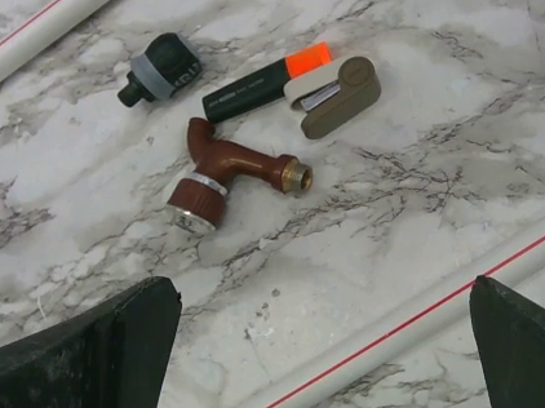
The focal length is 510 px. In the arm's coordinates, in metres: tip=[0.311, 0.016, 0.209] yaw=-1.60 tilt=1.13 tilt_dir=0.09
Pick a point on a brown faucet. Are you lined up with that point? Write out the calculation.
Brown faucet: at (198, 198)
Spot straight below the gripper: (400, 323)
Gap right in the image ~ -0.134 m
Gap up in the image ~ 0.086 m
Image right, in the arm's axes = (cos(yaw), sin(yaw)) = (cos(-1.60), sin(-1.60)) = (-0.029, -1.000)
Image up, in the arm's axes = (-sin(yaw), cos(yaw)) = (1.000, -0.029)
Move = gap right * image right + gap up * image up = -0.134 * (-0.029, -1.000) + 0.086 * (1.000, -0.029) = (0.090, 0.132) m
Target = tip + move = (0.311, 0.016) + (0.090, 0.132) = (0.401, 0.148) m
Distance to move = sqrt(0.090**2 + 0.132**2) = 0.160 m
Lined up (within 0.02 m)? 0.160 >= 0.02, so no
